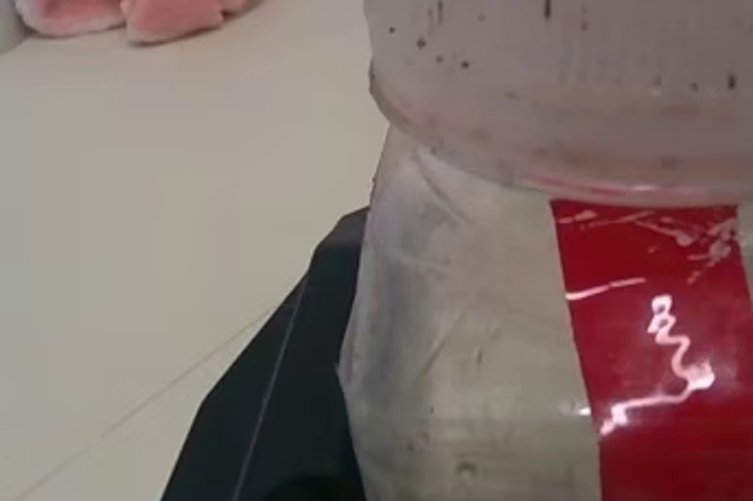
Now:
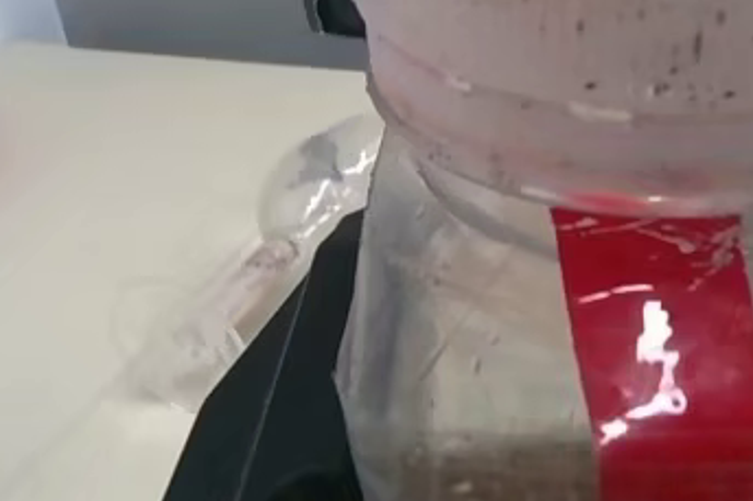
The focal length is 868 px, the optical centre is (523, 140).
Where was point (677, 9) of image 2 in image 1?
moved
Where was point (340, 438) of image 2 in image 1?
on the gripper
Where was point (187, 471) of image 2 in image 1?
on the gripper
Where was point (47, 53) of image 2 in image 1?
out of view
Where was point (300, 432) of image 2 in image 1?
on the gripper
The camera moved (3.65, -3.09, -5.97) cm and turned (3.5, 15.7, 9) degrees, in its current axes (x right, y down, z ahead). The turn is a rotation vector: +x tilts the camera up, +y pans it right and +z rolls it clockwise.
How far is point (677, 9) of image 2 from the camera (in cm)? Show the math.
In image 1: it moved, so can't triangulate
Depth ~ 5.5 cm
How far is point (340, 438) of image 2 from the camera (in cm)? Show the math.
In image 1: it moves with the camera, so can't triangulate
Depth ~ 6.1 cm
